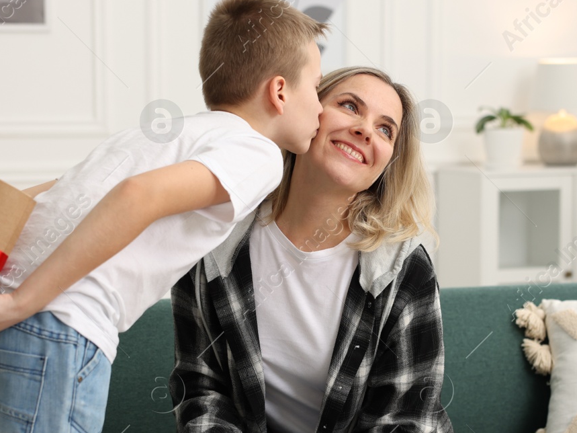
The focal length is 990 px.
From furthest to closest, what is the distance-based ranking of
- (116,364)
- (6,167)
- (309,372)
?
(6,167) > (116,364) > (309,372)

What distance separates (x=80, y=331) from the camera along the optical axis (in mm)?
1236

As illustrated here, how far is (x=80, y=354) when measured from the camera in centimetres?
124

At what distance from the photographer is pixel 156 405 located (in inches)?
80.1

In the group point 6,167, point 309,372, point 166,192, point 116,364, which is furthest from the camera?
point 6,167

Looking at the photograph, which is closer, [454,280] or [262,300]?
[262,300]

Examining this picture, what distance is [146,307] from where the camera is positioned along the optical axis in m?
1.35

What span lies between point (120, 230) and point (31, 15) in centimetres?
294

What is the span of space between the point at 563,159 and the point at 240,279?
9.64 feet

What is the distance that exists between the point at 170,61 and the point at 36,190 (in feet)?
8.65

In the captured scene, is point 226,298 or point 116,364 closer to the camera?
point 226,298

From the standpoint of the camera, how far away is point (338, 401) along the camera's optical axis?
65.3 inches

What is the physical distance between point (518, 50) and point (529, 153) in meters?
0.48

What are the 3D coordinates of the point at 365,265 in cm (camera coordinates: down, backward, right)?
(9, -171, 13)

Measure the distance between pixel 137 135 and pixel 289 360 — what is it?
0.53 metres

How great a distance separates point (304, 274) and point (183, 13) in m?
2.54

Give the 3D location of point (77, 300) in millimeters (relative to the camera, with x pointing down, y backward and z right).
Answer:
(106, -1250, -266)

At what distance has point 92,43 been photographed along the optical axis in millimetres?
3965

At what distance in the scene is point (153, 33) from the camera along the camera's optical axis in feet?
13.2

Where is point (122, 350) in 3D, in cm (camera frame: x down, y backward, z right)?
(28, -204, -34)

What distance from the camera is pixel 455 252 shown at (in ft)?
14.3

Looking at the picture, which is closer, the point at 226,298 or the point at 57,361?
the point at 57,361

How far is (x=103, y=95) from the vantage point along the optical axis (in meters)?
3.98
